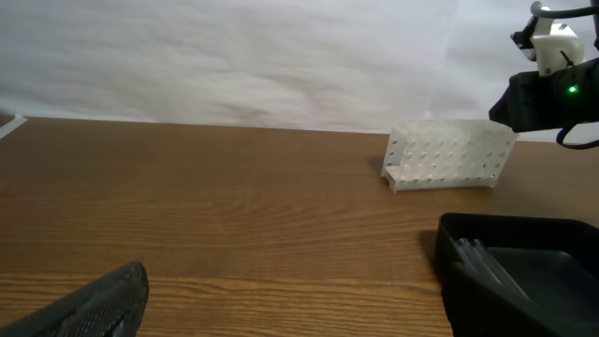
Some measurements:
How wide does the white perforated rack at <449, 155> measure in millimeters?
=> Roughly 104 millimeters
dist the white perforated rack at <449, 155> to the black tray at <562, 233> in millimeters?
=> Roughly 157 millimeters
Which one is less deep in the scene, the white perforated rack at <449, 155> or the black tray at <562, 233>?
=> The black tray
